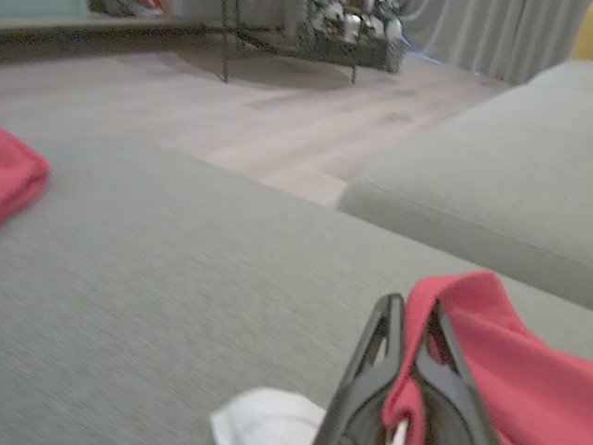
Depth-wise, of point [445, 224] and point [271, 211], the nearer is point [271, 211].
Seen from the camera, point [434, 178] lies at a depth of 56.7 cm.
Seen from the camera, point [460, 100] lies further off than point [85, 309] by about 232.1 cm.
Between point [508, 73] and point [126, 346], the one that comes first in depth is point [126, 346].
